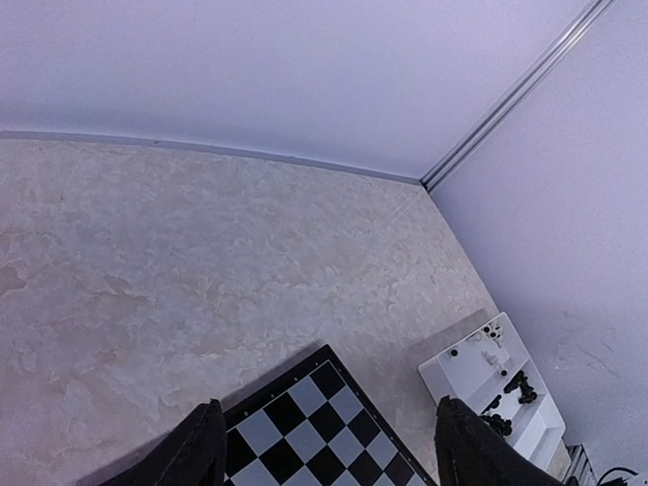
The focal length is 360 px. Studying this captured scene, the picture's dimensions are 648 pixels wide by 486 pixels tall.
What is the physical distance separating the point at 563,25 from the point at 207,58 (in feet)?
2.314

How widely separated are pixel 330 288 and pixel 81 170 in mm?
335

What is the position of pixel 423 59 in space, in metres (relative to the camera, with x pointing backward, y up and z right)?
(-0.527, 0.307, 0.164)

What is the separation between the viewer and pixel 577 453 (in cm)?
53.6

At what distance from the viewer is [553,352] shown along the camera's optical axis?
0.639m

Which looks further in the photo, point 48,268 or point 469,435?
point 48,268

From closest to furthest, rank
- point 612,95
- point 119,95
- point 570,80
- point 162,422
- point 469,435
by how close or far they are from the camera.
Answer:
point 469,435 < point 162,422 < point 119,95 < point 612,95 < point 570,80

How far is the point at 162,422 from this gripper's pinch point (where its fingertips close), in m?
0.224

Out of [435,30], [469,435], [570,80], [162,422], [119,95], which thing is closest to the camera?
[469,435]

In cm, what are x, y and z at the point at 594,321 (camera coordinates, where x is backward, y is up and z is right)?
(-57.2, -15.8, 54.8)

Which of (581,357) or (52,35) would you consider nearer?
(52,35)

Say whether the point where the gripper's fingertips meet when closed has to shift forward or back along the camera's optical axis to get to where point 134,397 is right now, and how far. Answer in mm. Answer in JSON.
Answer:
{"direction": "forward", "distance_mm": 151}

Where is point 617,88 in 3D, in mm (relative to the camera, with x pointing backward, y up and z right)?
(-505, 314, 591)

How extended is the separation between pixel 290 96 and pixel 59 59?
0.328 meters

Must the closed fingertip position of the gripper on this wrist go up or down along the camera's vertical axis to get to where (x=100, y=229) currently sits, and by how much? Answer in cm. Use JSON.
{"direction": "up", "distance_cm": 6.5}

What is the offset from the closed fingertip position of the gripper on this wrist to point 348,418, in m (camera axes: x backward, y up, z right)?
(-0.232, -0.123, 0.022)

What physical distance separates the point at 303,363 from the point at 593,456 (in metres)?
0.738

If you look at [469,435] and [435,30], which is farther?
[435,30]

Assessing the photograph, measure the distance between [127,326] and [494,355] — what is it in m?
0.558

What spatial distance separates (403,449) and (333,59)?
510 millimetres

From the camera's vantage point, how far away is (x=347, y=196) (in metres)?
0.596

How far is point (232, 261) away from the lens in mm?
388

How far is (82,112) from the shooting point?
0.364 metres

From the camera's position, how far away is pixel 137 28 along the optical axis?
12.32 inches

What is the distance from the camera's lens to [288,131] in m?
0.560

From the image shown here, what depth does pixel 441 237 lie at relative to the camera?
70.9cm

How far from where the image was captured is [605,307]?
555 mm
